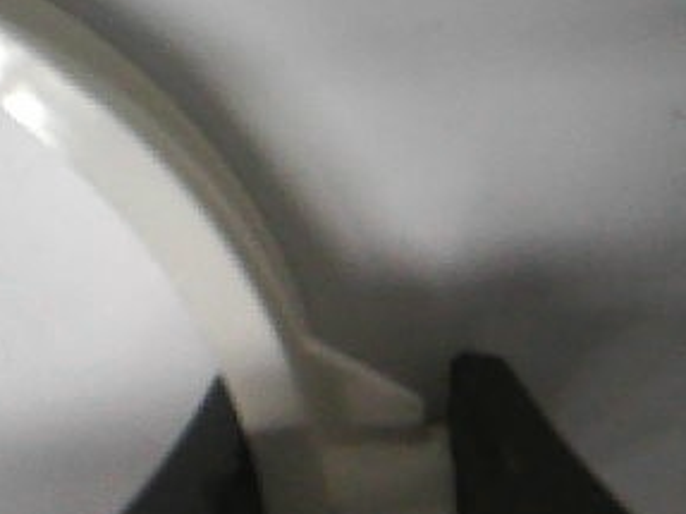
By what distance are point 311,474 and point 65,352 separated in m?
0.043

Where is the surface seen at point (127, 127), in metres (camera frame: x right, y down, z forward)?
(-0.019, -0.011, 0.102)

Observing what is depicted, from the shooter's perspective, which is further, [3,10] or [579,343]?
[579,343]

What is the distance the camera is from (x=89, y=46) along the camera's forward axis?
0.111 metres

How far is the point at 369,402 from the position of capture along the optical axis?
0.118 meters

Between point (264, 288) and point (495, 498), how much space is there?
0.031m

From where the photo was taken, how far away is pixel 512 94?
0.119 metres

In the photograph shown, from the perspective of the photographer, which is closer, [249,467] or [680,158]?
[249,467]

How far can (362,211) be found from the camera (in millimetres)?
122

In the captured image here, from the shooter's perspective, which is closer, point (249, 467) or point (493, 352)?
point (249, 467)

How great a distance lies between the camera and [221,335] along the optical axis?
0.106 meters

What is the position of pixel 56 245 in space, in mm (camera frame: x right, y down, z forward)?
(-30, -1, 123)

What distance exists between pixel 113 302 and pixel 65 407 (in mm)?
13

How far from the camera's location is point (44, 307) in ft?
0.411

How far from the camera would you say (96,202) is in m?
0.122

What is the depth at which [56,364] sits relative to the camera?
127mm

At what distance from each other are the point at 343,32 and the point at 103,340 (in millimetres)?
41

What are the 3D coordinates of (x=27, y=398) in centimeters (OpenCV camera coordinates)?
(-3.4, 1.5, 12.8)

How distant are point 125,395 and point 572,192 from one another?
5.2cm

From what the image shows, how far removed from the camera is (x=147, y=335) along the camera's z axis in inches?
4.96

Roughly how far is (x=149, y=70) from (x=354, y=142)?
22 millimetres
